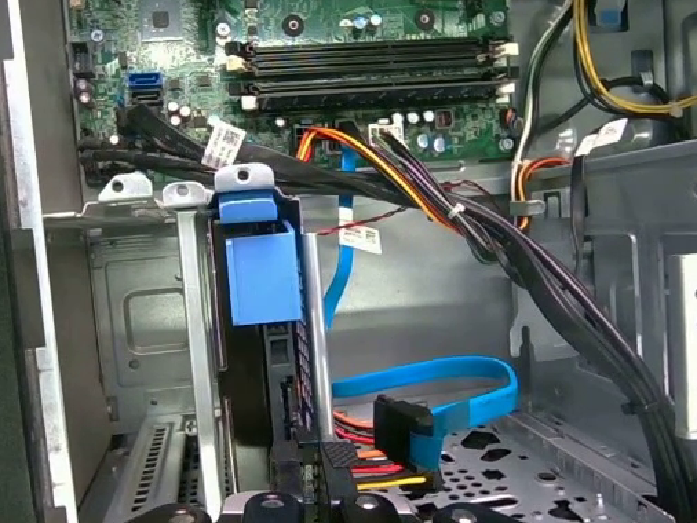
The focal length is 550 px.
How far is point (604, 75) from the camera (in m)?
0.332
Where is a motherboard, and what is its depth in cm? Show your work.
Location: (273, 29)
Opposite edges: (70, 41), (507, 41)
Size in pixels = 507 − 70 = 437 px
Actual size ≈ 23.9 cm
Depth = focal length × actual size ÷ size in pixels = 550 × 23.9 ÷ 437 = 30.1 cm
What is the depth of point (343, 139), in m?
0.265
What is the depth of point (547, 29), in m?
0.322
